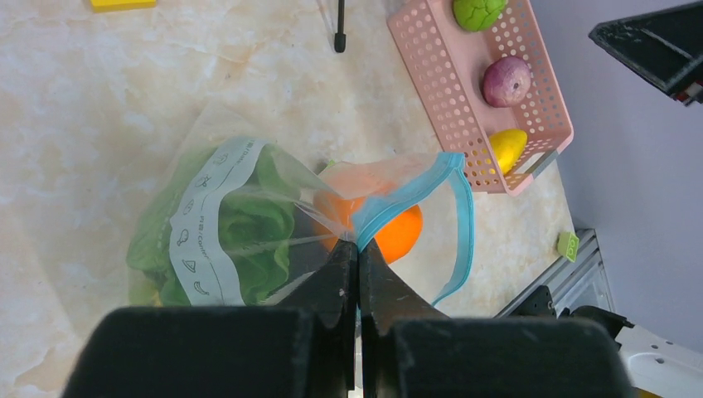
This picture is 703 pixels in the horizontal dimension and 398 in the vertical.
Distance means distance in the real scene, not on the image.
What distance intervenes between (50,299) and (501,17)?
25.80 inches

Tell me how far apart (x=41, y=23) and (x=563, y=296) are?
0.821 metres

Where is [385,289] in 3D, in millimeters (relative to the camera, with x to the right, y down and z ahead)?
(7, 23, 91)

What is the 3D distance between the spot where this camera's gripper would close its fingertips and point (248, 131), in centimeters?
26.8

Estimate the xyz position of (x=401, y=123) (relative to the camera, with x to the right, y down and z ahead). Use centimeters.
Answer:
(6.0, -10.3, 48.8)

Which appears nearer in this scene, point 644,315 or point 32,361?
point 32,361

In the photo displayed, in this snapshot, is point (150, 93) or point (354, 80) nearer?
point (150, 93)

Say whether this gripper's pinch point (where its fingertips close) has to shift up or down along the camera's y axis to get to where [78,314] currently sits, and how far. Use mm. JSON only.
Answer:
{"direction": "down", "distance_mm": 76}

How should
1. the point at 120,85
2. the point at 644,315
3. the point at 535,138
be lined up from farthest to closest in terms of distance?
the point at 644,315 → the point at 535,138 → the point at 120,85

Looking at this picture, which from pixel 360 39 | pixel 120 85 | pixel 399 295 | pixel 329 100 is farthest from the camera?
pixel 360 39

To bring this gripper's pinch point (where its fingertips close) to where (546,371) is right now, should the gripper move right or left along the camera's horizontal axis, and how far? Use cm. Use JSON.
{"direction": "right", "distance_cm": 1.7}

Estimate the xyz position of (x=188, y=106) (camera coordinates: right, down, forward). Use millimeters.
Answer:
(-164, -90, 345)

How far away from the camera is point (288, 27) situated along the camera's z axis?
0.406 meters

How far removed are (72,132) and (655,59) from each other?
18.82 inches

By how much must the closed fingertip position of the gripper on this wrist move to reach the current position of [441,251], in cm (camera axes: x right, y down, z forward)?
(12.0, 5.6, 36.5)

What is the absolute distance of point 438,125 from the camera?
50.9cm

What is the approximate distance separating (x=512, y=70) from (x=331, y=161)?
0.323 metres

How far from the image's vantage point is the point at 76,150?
29.6 centimetres

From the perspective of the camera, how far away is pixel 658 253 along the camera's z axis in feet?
2.209

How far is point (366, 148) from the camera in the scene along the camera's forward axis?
0.454m

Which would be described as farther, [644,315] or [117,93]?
[644,315]

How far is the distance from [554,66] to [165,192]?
70.9 centimetres

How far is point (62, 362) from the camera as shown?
11.17 inches

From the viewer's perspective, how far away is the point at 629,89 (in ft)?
1.999

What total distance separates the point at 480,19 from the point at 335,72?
0.825 feet

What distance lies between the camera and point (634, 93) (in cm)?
60.5

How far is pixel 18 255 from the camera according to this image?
0.898ft
